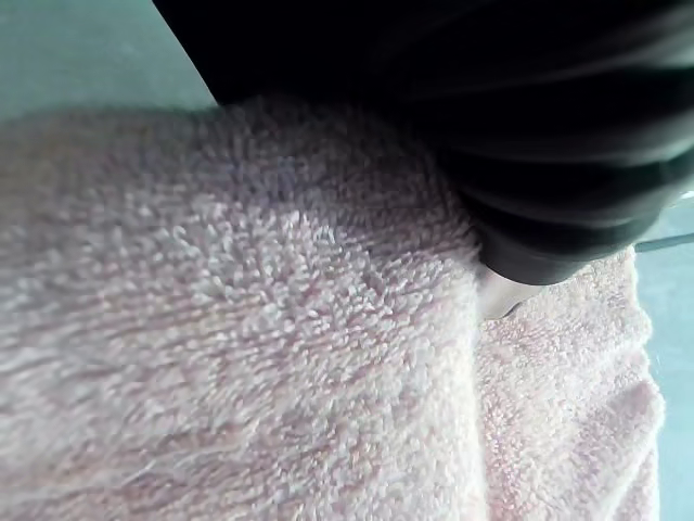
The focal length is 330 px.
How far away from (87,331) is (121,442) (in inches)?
0.90

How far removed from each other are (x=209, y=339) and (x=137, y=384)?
0.050 ft

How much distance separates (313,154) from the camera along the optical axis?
2.68 inches

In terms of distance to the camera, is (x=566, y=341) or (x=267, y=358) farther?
(x=566, y=341)

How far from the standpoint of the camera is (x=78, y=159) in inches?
2.42

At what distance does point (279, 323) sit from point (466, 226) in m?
0.044

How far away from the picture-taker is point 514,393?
0.104 meters

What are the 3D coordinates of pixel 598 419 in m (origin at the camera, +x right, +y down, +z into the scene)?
(0.087, 0.054, 0.119)

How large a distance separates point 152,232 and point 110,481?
0.163 feet

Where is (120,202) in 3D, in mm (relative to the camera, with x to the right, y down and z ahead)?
(-45, -13, 62)

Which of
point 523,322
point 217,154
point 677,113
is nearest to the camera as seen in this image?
point 677,113

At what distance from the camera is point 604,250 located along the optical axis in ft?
0.213

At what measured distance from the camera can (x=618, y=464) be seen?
0.380ft

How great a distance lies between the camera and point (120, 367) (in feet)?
0.204

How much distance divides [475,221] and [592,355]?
8.5cm

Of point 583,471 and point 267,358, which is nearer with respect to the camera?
point 267,358

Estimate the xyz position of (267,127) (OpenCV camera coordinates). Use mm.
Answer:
(-19, -29, 67)

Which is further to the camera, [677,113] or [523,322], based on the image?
[523,322]

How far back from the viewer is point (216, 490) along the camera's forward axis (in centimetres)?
6.8

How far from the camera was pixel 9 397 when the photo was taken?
55mm

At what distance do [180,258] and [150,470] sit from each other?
0.143 ft

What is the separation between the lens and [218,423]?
0.223ft

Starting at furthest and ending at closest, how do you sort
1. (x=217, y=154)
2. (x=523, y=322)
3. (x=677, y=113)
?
(x=523, y=322) > (x=217, y=154) > (x=677, y=113)
